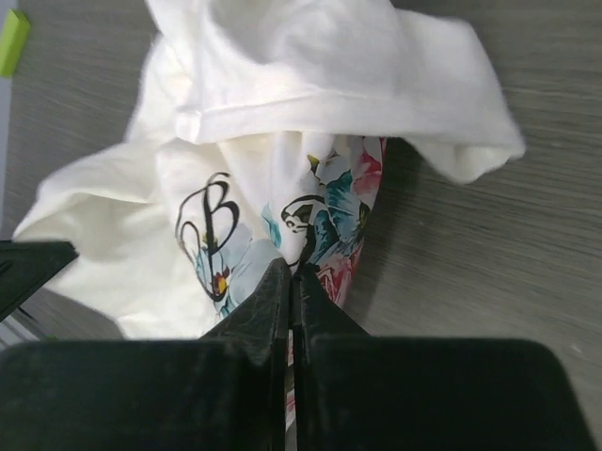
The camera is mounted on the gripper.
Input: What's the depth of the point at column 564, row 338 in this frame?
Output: 20.5 cm
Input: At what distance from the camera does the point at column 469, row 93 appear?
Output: 18.1 cm
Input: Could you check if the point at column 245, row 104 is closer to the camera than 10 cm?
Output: no
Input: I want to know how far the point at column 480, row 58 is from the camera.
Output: 18.8 cm
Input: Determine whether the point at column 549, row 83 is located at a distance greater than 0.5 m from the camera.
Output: no
